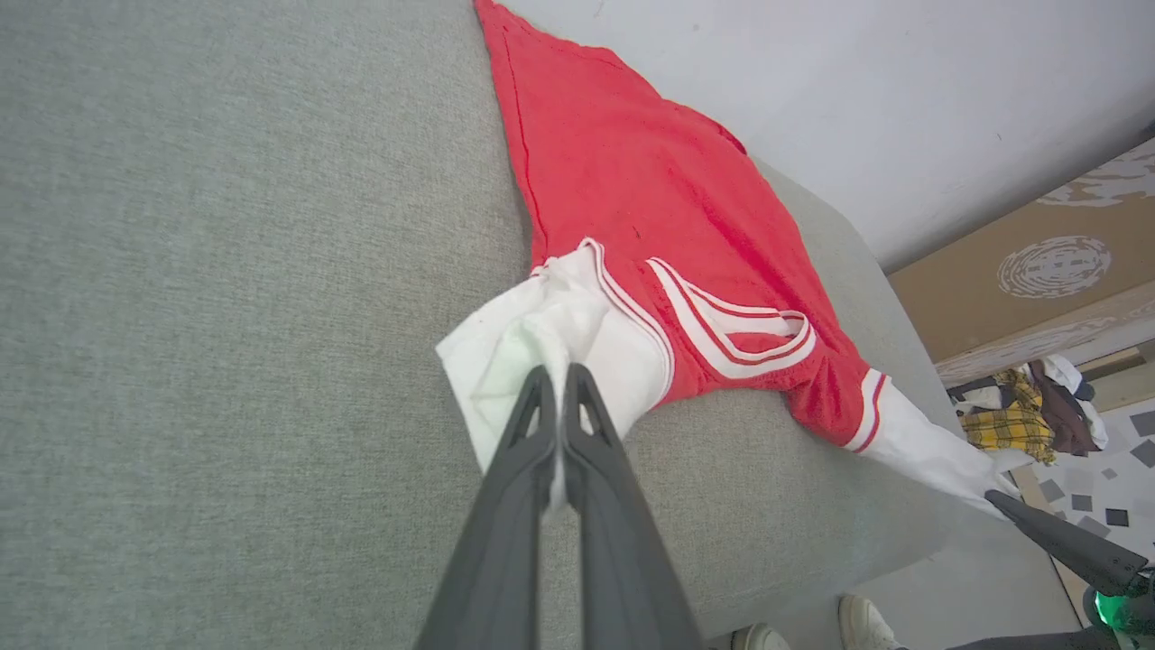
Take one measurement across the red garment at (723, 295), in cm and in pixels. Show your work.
Physical size ≈ 39.6 cm
Edges: (485, 41), (865, 447)
Size in pixels = √((865 − 485)² + (447 − 41)²) = 556 px
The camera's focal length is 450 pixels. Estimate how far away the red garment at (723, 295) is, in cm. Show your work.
Depth = focal length × physical size / size in pixels = 450 × 39.6 / 556 = 32.1 cm
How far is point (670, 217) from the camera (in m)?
0.315
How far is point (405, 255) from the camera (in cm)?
20.3
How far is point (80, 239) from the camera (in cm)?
14.2
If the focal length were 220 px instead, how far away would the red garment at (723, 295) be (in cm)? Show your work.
Depth = focal length × physical size / size in pixels = 220 × 39.6 / 556 = 15.7 cm
